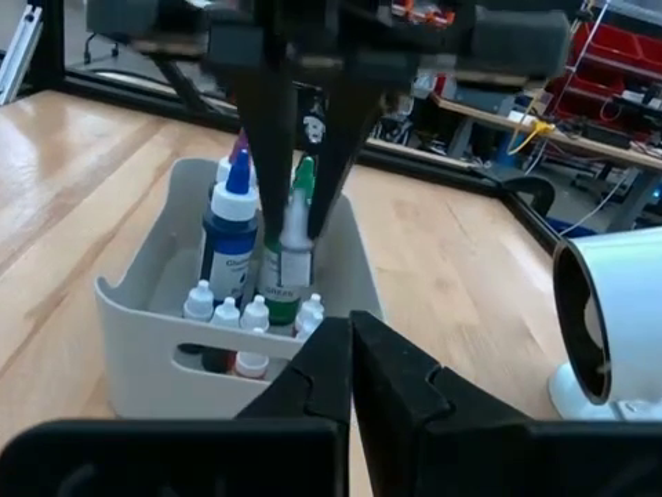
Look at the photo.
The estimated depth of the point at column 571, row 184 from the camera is 370.4 cm.
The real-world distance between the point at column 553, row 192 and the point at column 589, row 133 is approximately 205.0 cm.
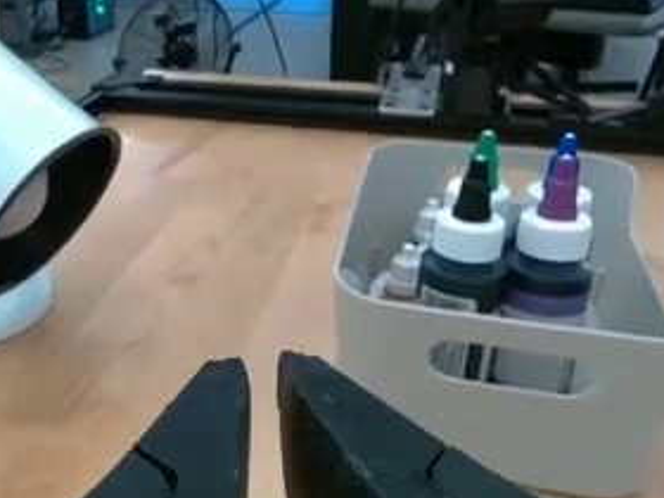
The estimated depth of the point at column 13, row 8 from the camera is 403.3 cm.
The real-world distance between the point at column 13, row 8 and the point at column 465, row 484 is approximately 455.6 cm.
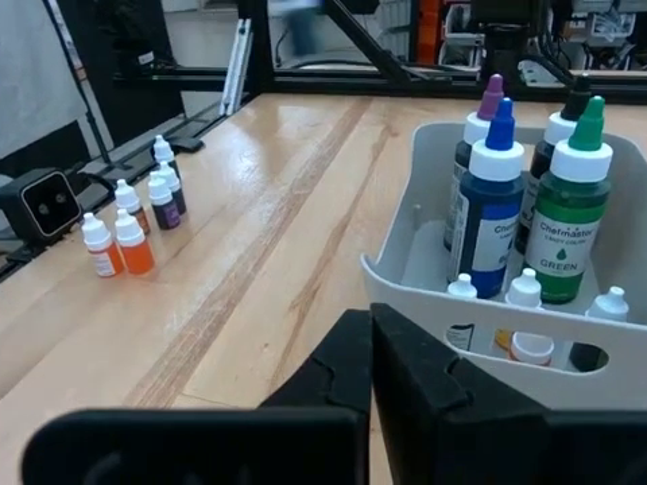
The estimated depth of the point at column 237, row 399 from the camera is 22.7 cm.
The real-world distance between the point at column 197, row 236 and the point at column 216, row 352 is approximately 13.4 cm.
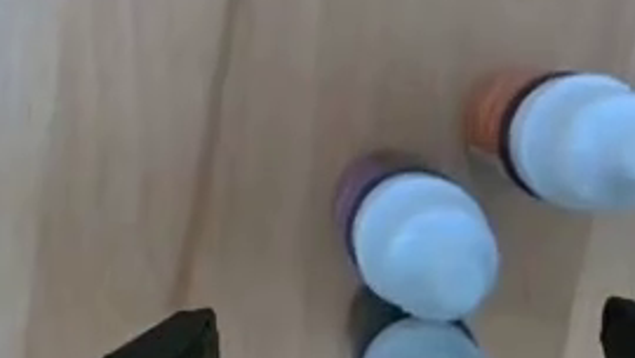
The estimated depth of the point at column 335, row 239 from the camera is 13.1 cm.
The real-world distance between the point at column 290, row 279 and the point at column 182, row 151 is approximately 2.8 cm.
